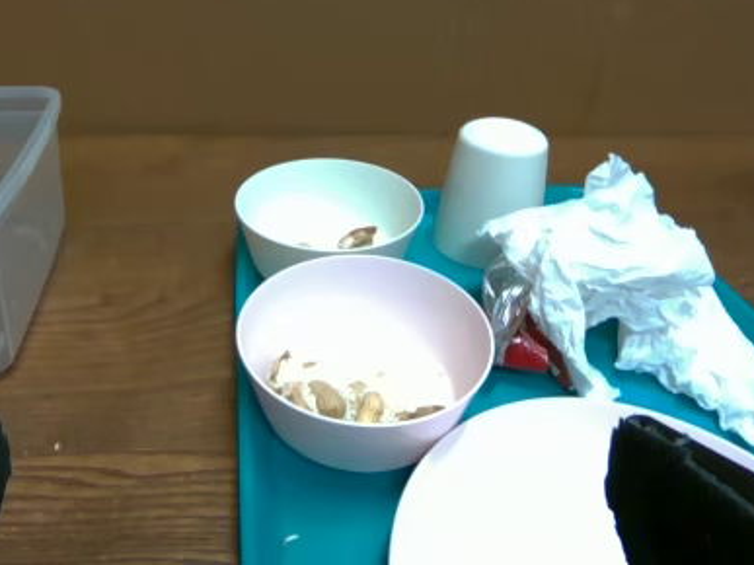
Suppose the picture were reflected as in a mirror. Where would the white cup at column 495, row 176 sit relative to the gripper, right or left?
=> Left.
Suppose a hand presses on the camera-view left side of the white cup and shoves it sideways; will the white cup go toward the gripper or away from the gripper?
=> Away from the gripper.
